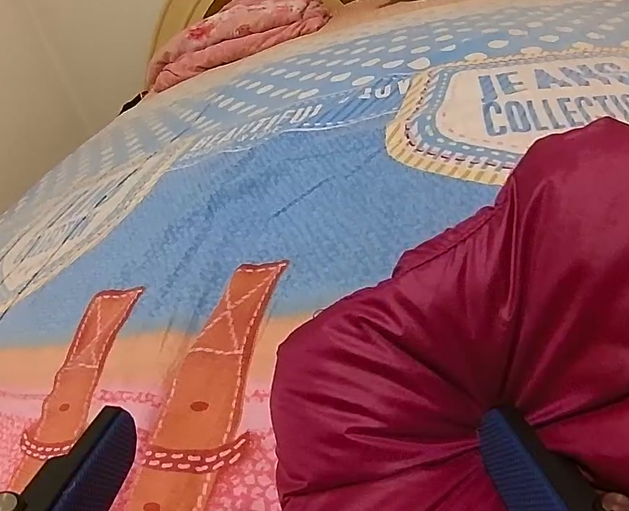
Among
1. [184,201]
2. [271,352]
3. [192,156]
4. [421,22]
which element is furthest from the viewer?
[421,22]

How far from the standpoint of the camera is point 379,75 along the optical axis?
20.49 inches

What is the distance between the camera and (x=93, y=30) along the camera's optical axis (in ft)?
5.44

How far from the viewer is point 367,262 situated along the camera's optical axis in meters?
0.24

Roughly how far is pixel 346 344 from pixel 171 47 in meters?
1.37

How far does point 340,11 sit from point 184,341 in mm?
1475

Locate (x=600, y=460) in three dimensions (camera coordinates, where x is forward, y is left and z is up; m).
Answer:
(0.075, -0.063, -0.043)

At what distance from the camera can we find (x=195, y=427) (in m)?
0.18

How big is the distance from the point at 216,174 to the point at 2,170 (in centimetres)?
164.6

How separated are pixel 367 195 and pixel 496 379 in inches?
8.06

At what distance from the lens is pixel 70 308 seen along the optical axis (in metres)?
0.31

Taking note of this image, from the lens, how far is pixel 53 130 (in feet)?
5.83

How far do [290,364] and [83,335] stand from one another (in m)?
0.22

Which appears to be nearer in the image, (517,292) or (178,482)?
(517,292)

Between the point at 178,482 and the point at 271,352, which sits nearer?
the point at 178,482

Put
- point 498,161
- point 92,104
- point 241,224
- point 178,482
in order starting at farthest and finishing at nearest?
point 92,104 > point 241,224 > point 498,161 > point 178,482

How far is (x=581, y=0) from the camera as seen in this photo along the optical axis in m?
0.67

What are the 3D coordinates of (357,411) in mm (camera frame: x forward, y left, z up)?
(106, -11, -39)

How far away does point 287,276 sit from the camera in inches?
9.88

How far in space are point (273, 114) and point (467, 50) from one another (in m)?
0.26

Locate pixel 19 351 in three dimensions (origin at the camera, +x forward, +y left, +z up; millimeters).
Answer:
(290, 234, -73)

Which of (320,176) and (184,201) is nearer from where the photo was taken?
(320,176)

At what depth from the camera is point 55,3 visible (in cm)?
157.6
